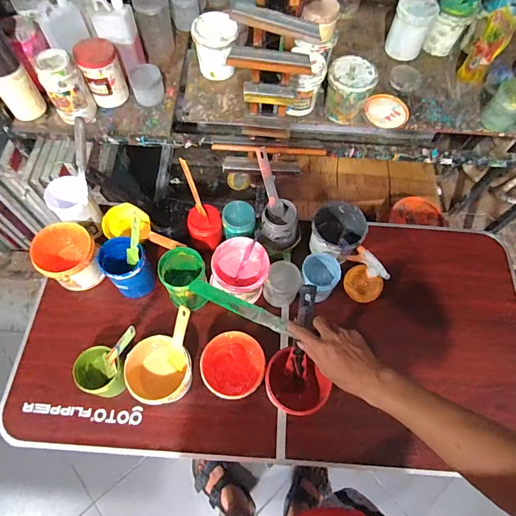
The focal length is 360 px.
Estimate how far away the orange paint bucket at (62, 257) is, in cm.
85.3
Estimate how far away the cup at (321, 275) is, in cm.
87.6
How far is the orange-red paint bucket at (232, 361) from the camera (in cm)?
77.6
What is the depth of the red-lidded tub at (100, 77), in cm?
99.6
